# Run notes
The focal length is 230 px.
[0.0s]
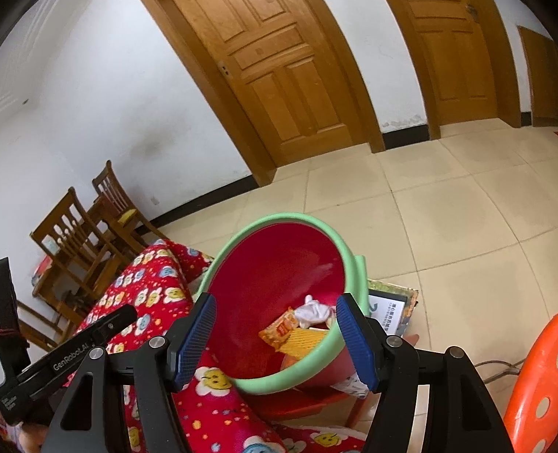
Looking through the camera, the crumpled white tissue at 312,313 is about 0.419m away.
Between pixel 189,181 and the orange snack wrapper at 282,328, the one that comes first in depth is the orange snack wrapper at 282,328.
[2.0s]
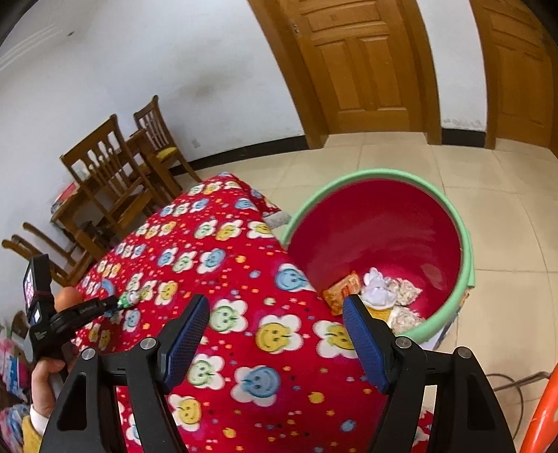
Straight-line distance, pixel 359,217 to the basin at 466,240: 0.185m.
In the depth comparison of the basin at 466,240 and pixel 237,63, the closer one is the basin at 466,240.
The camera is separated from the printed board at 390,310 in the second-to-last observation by 0.389m.
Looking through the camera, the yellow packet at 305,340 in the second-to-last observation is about 0.388m away.
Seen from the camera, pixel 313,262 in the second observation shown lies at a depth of 0.363m.
